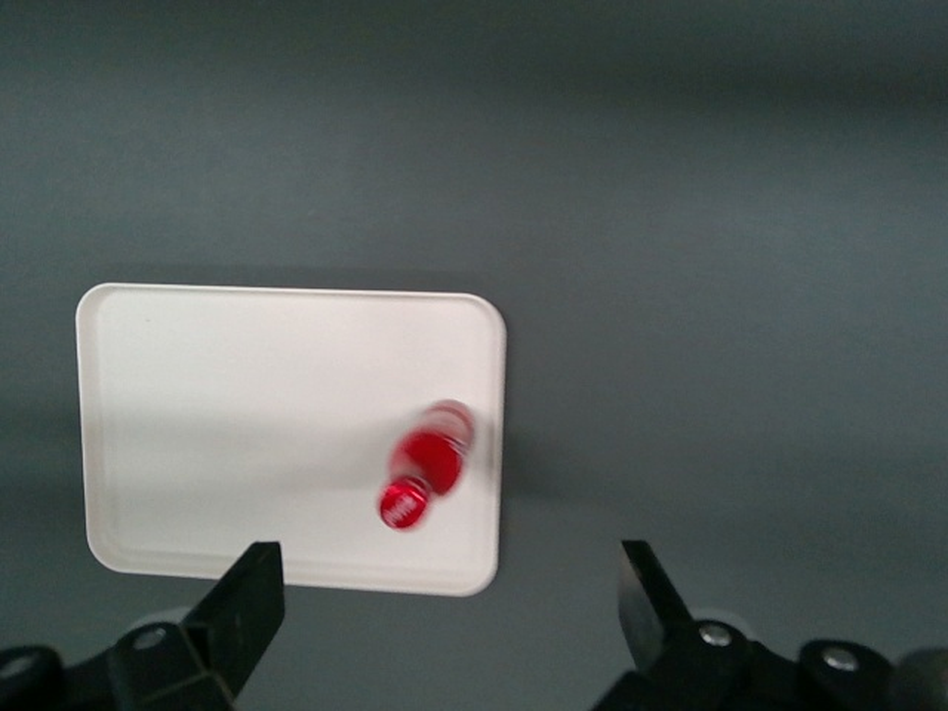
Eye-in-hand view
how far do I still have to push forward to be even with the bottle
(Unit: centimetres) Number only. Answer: 20.2
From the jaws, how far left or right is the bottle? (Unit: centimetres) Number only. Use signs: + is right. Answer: -2.6
